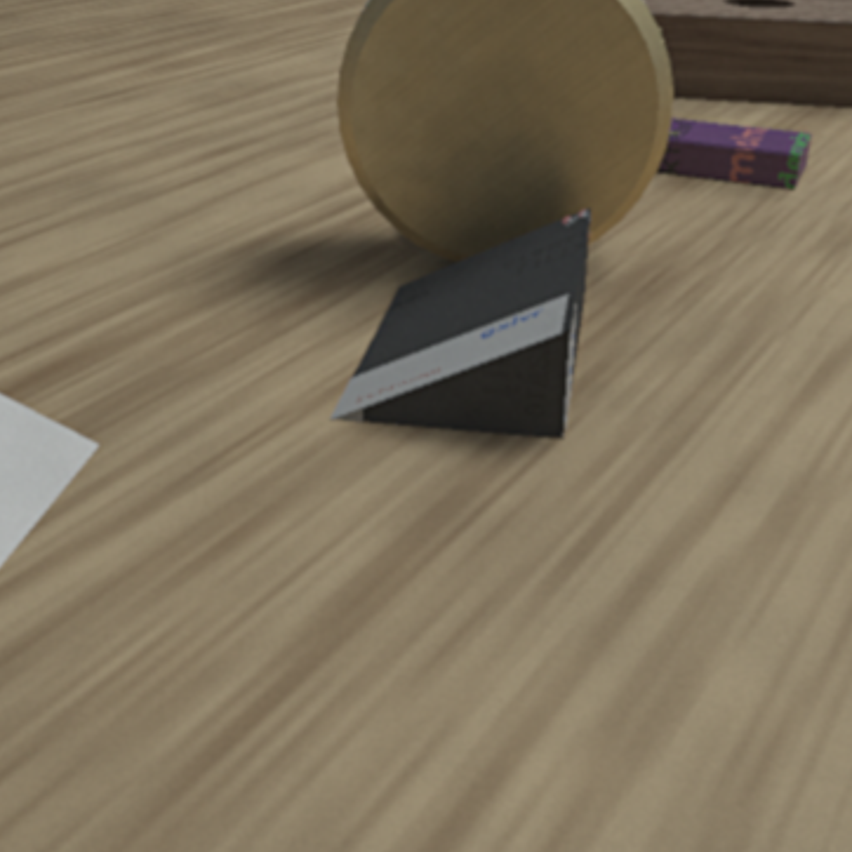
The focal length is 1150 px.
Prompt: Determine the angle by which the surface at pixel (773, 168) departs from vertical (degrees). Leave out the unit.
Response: 0

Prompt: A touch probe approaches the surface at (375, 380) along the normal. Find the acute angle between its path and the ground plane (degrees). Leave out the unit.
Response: 63

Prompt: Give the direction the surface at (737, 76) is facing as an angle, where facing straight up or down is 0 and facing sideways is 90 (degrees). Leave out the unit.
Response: 90

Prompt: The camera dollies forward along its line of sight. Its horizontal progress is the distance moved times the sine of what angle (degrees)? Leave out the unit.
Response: 61

